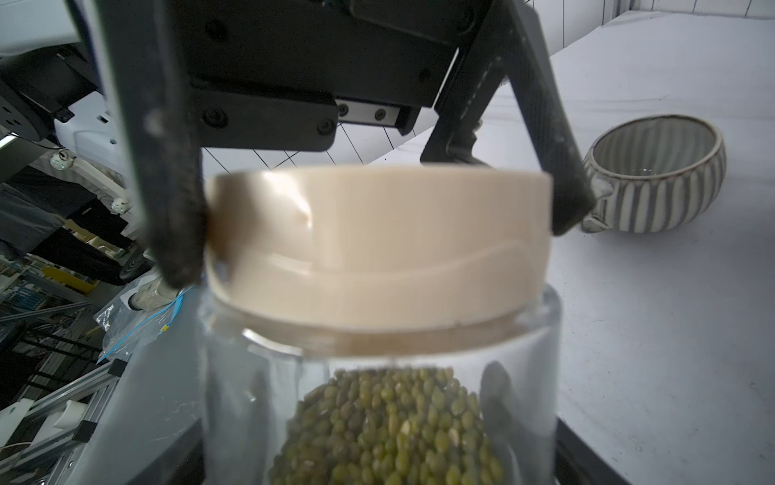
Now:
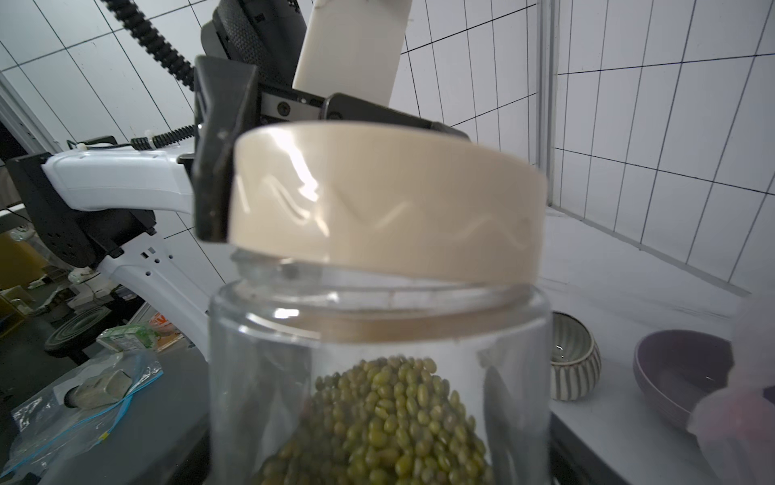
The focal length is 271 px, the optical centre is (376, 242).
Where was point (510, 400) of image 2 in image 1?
on the gripper
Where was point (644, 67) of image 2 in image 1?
out of view
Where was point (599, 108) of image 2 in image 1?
out of view
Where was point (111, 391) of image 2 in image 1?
[162, 293]
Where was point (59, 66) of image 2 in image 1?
out of view
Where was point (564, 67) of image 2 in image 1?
out of view
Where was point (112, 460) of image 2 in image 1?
[175, 346]
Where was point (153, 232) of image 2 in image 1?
[101, 90]
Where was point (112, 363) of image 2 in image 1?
hidden
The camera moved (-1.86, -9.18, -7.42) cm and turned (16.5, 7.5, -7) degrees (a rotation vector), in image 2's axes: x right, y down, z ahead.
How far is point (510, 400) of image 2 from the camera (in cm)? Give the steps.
Same point in image 1: it moves with the camera, so can't triangulate
Depth ≈ 7.3 cm
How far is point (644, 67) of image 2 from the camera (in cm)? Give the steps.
Same point in image 1: out of view, so can't triangulate
Depth ≈ 46.1 cm
